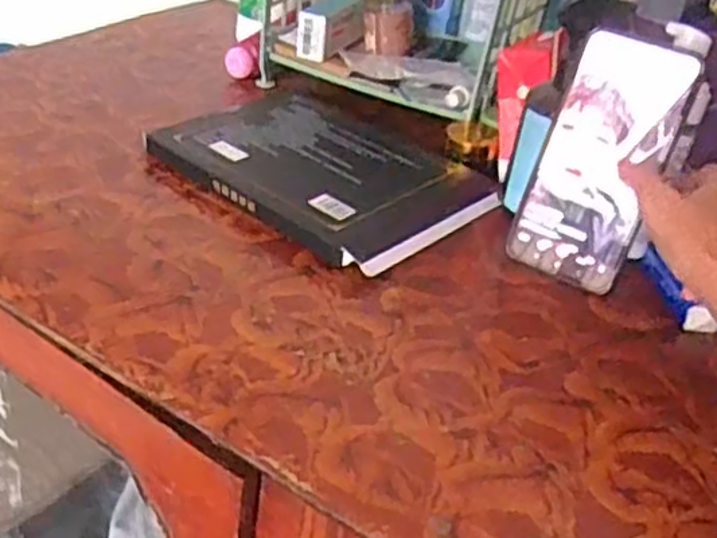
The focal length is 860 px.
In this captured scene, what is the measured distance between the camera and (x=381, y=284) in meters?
0.554

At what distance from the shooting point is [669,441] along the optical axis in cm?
46.8

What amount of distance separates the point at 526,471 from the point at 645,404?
0.320ft

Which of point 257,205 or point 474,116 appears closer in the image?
point 257,205

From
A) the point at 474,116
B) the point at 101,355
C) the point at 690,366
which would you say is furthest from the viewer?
the point at 474,116

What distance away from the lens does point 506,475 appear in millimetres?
433

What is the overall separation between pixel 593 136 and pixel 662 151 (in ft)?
0.140

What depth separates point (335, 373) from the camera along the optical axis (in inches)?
18.74

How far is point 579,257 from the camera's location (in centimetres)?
57.3

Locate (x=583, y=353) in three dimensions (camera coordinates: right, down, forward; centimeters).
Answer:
(13.4, 5.0, 51.9)

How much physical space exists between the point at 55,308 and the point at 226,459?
0.471 ft

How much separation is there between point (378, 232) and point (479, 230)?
0.083 meters

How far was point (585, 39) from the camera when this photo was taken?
1.825ft

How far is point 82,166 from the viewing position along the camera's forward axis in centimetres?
62.6

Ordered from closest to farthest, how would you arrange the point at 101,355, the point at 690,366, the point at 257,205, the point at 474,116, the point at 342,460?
the point at 342,460 < the point at 101,355 < the point at 690,366 < the point at 257,205 < the point at 474,116

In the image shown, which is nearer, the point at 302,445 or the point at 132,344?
the point at 302,445

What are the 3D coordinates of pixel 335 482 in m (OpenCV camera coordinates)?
(-0.011, 0.104, 0.418)

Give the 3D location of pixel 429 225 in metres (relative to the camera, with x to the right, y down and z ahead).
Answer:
(0.050, -0.031, 0.608)

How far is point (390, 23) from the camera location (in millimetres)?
760

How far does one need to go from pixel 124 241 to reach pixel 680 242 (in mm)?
336

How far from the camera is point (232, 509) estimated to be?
0.455m

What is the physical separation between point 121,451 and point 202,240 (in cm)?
15.0
